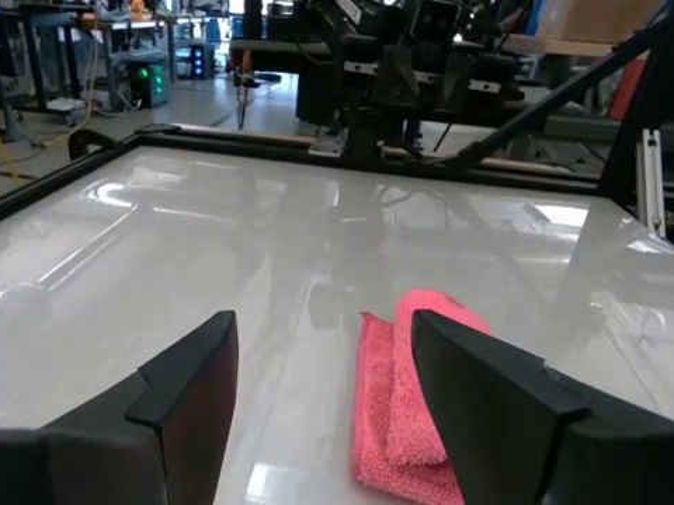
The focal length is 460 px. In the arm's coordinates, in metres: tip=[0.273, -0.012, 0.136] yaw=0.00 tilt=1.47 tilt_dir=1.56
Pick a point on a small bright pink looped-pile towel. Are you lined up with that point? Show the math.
Small bright pink looped-pile towel: at (409, 472)
Where the gripper would land if lowered vertically: below the image
Gap right in the image ≈ 0.068 m
Gap up in the image ≈ 0.072 m
Image right, in the arm's axes = (cos(yaw), sin(yaw)) = (cos(0.00), sin(0.00)) = (1.000, 0.000)
Image up, in the arm's axes = (-sin(yaw), cos(yaw)) = (0.000, 1.000)
Move = gap right × image right + gap up × image up = 0.068 × (1.000, 0.000) + 0.072 × (0.000, 1.000) = (0.068, 0.072) m
Goal = tip + move = (0.273, -0.012) + (0.068, 0.072) = (0.341, 0.060) m
Length of the move = √(0.068² + 0.072²) = 0.099 m
Lined up (within 0.02 m)? 0.099 ≥ 0.02, so no
